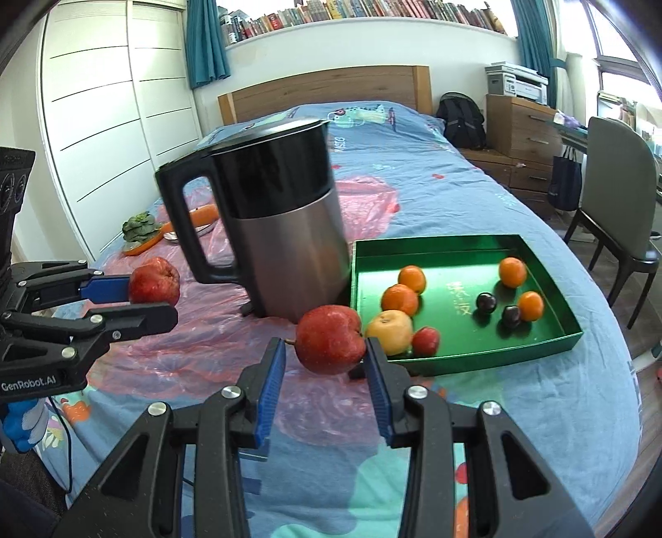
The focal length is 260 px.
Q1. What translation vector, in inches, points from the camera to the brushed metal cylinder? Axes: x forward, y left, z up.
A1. 10.5, 1.1, 1.0

